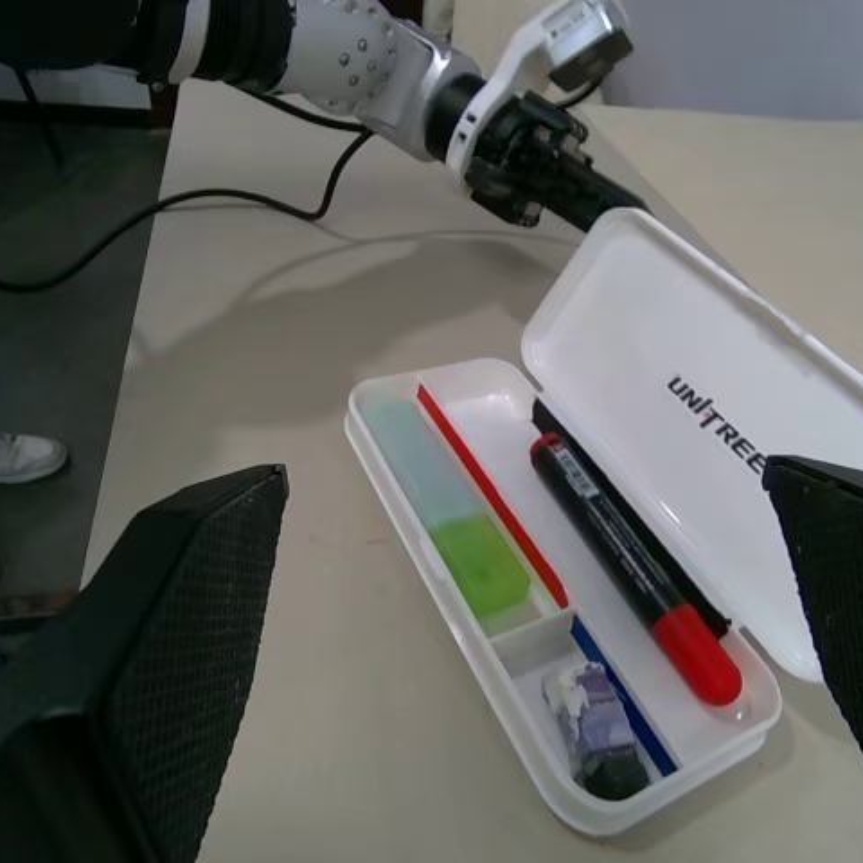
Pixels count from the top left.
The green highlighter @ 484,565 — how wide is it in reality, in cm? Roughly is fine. Approx. 3 cm.
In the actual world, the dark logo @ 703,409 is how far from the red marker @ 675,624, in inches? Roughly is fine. Approx. 3 in.
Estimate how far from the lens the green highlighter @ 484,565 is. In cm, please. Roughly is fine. Approx. 27 cm.
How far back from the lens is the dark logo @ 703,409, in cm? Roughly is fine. Approx. 27 cm.
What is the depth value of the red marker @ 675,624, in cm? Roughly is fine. Approx. 25 cm.
